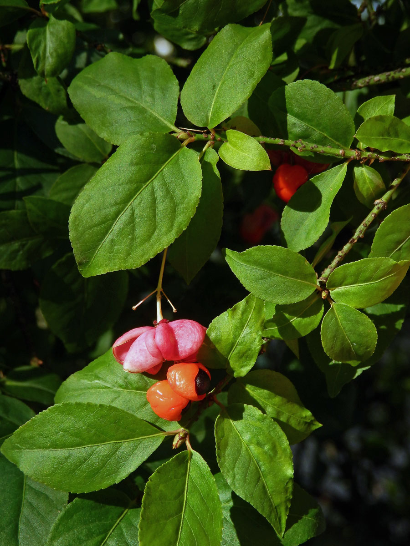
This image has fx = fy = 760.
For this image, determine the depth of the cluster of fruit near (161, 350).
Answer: 12.1 cm
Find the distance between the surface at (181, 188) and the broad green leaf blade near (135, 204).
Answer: 0.8 cm
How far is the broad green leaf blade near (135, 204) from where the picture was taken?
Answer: 12.2 cm
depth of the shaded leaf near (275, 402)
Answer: 12.8 cm
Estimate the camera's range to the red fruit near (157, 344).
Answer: 12.0 cm
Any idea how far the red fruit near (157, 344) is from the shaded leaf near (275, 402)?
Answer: 2.3 cm
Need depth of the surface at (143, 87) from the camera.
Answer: 13.7 cm
